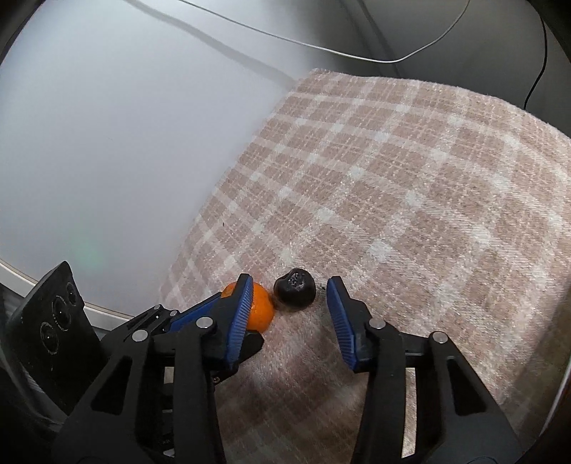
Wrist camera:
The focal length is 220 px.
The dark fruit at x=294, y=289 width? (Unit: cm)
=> That'd be about 2.5 cm.
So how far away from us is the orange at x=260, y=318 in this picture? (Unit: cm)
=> That's 13.1 cm.
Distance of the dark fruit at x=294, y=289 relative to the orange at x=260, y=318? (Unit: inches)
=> Best guess: 1.2 in.
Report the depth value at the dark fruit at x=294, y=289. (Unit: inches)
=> Depth: 4.9 in.
